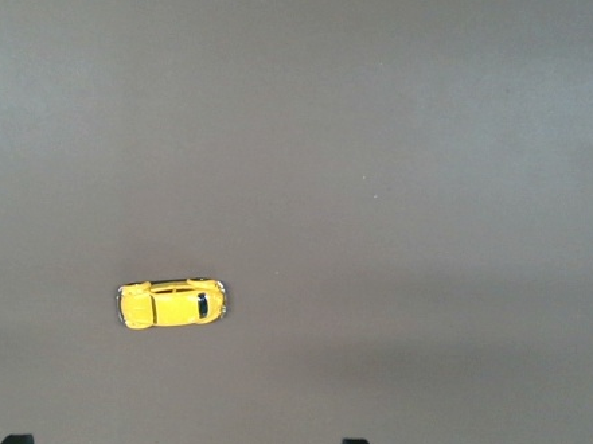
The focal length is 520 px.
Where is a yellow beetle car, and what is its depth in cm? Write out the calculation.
Location: (186, 302)
Edges: (117, 307), (224, 298)
Span in the image = √((224 - 117)² + (307 - 298)²) = 107 px
Physical span ≈ 11.0 cm
Depth = focal length · physical span / span in the image = 520 · 11.0 / 107 = 53.5 cm
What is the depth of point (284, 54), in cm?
50.4
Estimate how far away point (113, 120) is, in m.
0.515
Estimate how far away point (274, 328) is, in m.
0.558
